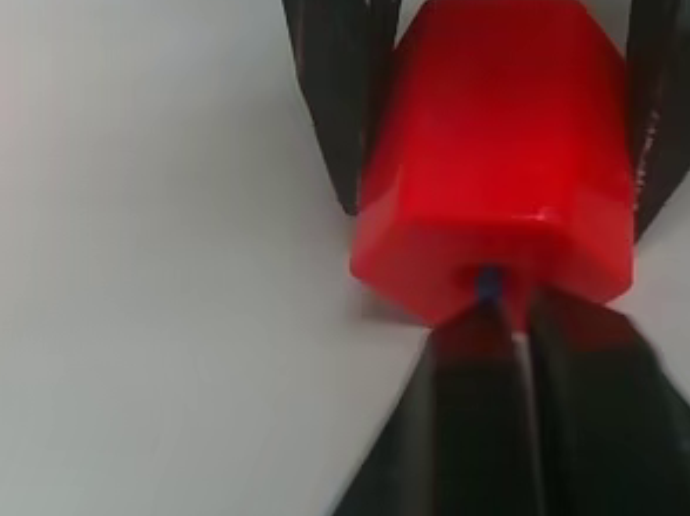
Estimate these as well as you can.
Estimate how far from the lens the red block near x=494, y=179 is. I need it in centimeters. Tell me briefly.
From the lens, the red block near x=494, y=179 is about 9.0 cm away.
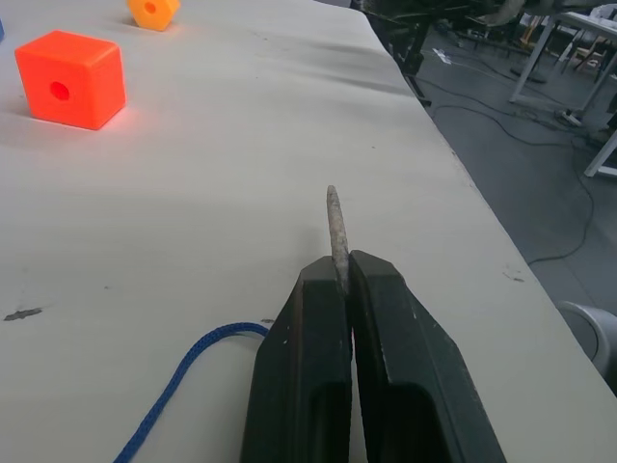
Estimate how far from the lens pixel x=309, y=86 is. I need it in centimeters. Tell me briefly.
From the lens, pixel x=309, y=86 is about 26.2 cm away.
